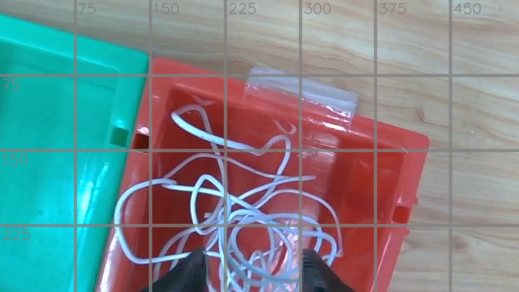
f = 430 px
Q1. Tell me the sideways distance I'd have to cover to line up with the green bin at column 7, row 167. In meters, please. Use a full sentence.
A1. Compared with the fingertips, the green bin at column 7, row 167 sits off to the side by 0.146 m to the left.

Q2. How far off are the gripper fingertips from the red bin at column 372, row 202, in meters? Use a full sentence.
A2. The gap between the jaw tips and the red bin at column 372, row 202 is about 0.079 m.

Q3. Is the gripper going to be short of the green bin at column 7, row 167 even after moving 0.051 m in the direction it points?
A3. yes

